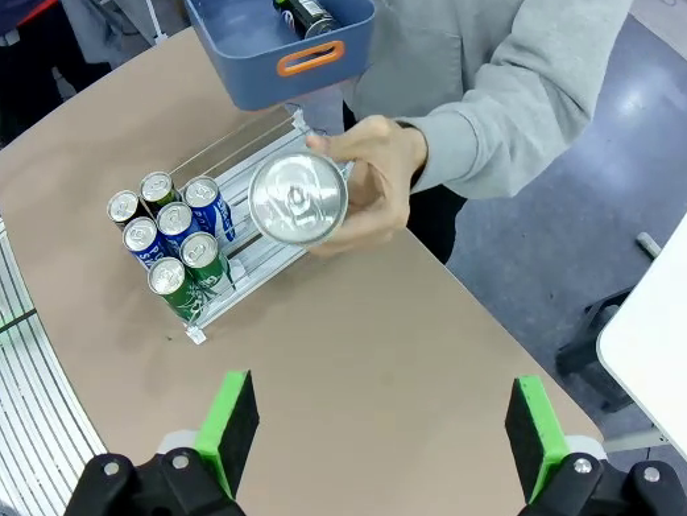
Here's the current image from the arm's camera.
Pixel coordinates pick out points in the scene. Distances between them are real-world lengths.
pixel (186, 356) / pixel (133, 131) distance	18.7 inches.
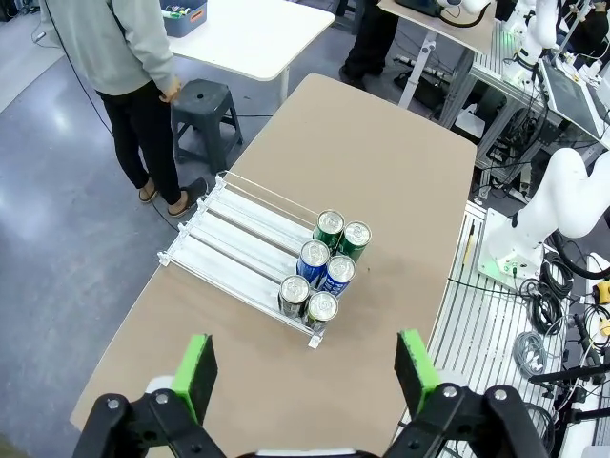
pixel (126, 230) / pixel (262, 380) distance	55.0 inches.
